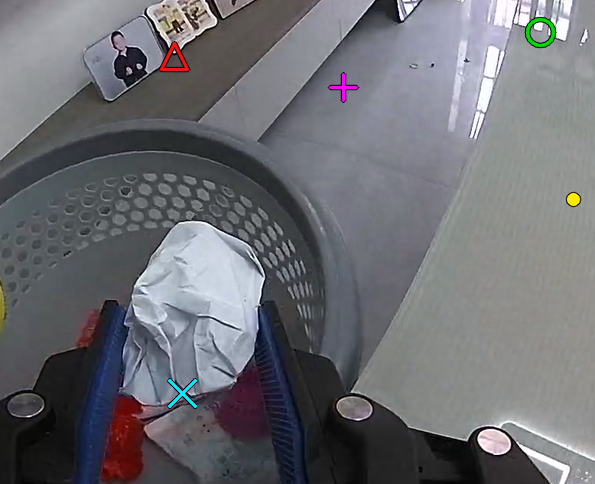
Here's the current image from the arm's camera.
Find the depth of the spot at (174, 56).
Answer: The camera is 927mm from the spot at (174, 56).
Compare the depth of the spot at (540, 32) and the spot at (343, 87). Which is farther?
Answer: The spot at (343, 87) is more distant.
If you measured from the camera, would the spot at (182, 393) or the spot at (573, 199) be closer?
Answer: The spot at (182, 393) is closest.
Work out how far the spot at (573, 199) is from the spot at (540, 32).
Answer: It comes to 160mm.
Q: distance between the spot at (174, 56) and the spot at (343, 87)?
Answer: 677mm or so.
